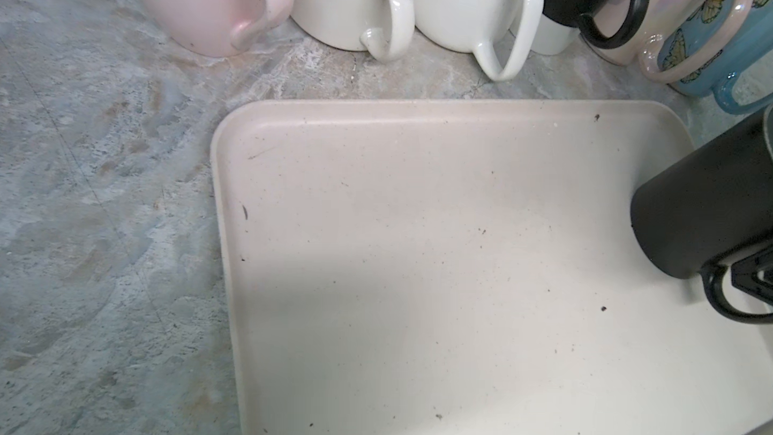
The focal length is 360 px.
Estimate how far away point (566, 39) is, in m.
0.304
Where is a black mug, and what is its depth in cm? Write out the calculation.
Location: (724, 200)
Edges: (713, 139), (762, 241)
Size in pixels = √((762 - 713)² + (241 - 139)²) = 113 px
True size ≈ 6.7 cm
Depth = focal length · true size / size in pixels = 360 · 6.7 / 113 = 21.3 cm
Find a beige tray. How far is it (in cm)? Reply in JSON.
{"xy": [429, 268], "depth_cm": 22.2}
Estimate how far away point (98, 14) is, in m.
0.207
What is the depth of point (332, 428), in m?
0.180
